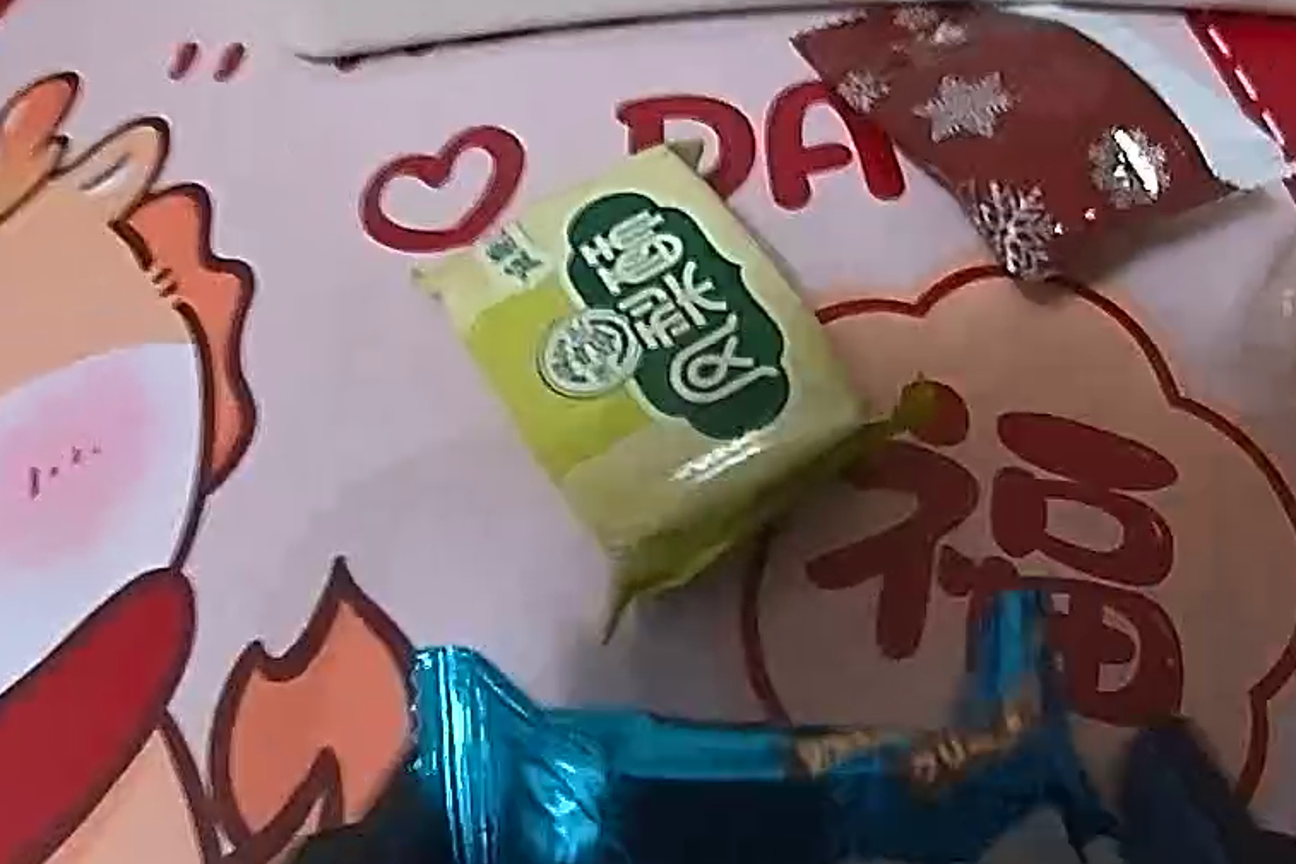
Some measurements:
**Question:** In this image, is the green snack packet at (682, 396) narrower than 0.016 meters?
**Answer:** no

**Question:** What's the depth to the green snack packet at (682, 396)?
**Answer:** It's roughly 12.7 centimeters from the lens.

